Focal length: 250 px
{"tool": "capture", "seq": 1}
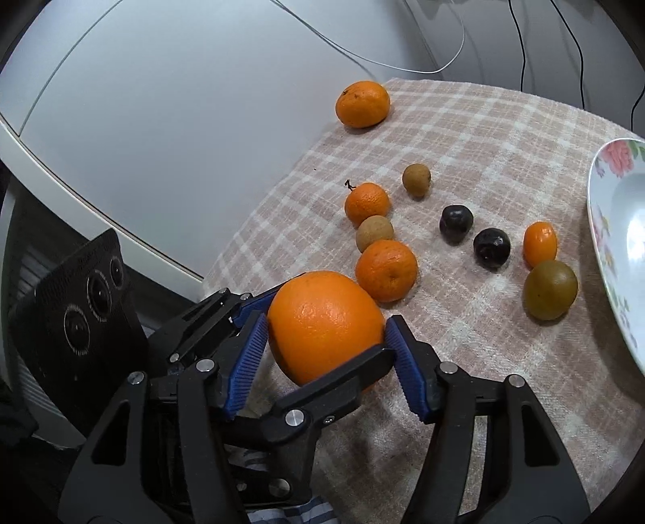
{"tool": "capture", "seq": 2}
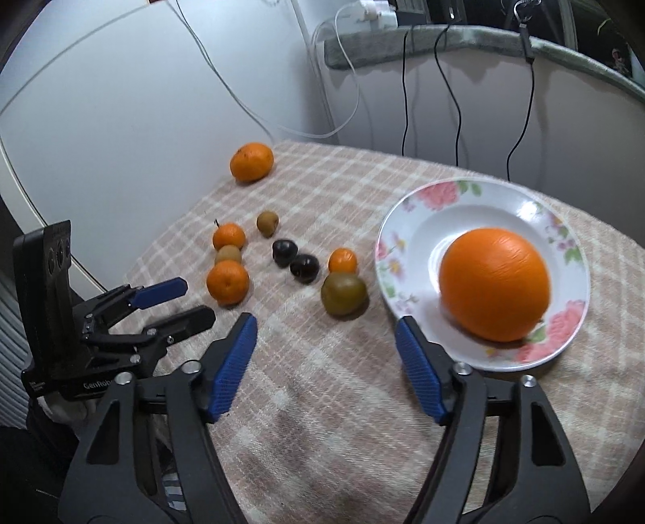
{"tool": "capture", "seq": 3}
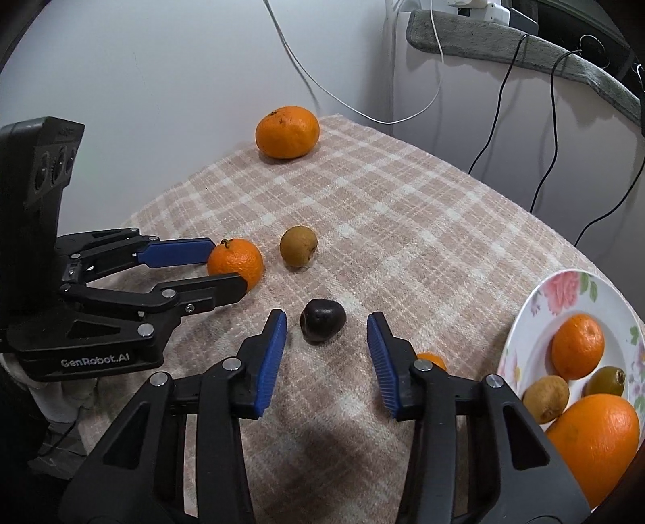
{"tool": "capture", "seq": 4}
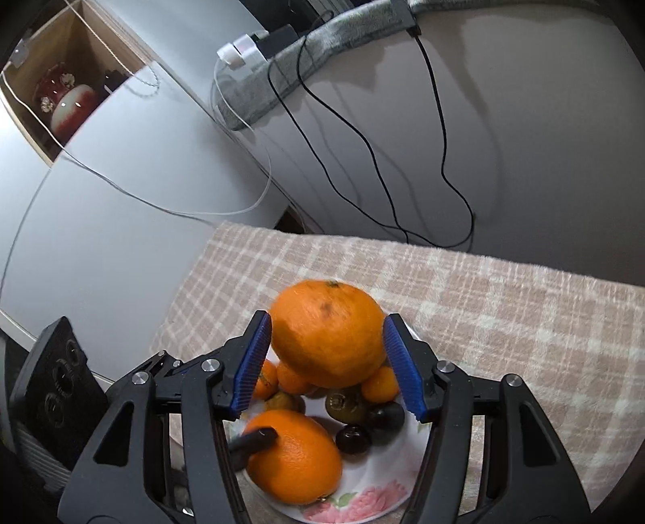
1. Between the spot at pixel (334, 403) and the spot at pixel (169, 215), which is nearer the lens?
spot at pixel (334, 403)
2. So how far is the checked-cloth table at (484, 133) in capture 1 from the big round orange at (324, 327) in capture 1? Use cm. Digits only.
22.0
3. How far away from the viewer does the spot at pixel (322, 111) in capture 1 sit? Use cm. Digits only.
33.1
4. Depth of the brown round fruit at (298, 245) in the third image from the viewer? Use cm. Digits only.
15.7
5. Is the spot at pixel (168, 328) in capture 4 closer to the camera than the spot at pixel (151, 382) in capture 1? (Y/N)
N
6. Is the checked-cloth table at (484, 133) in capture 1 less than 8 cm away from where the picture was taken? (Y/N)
N
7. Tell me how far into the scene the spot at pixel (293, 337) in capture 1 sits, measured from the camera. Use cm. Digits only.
10.7
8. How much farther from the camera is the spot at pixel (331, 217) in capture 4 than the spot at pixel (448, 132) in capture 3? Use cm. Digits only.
24.4
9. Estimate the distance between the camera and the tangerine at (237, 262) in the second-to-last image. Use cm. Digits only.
14.3
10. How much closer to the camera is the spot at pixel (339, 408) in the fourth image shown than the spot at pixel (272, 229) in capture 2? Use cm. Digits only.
13.0
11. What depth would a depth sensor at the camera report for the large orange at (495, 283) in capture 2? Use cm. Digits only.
10.2
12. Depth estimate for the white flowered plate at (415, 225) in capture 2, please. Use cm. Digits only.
19.4
